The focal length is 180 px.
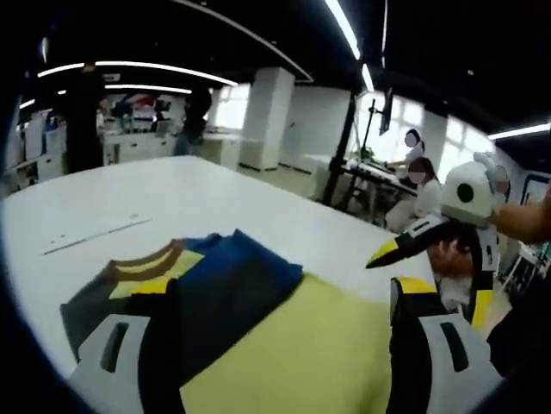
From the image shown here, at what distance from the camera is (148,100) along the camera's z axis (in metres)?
3.54

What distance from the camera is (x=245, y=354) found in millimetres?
133

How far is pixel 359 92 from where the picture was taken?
630 millimetres

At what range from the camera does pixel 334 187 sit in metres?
0.77

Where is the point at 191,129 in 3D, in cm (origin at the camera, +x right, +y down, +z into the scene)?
(-110.4, -88.7, 187.3)

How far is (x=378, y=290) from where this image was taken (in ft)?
0.83

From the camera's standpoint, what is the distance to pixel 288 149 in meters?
4.86

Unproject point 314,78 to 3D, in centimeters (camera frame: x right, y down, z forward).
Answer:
(83.1, -334.9, 400.8)

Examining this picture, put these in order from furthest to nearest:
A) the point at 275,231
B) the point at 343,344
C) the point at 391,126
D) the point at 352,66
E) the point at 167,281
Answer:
the point at 391,126 → the point at 352,66 → the point at 275,231 → the point at 343,344 → the point at 167,281

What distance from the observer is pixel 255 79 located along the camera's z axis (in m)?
3.79

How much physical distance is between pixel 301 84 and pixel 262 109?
4.869 ft

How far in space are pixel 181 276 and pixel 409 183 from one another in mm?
683

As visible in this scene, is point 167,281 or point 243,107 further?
point 243,107

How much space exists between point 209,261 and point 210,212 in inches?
7.13

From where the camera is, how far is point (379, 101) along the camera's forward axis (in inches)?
135.87

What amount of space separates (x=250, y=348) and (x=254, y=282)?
0.09 metres

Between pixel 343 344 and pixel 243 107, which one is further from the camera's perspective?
pixel 243 107
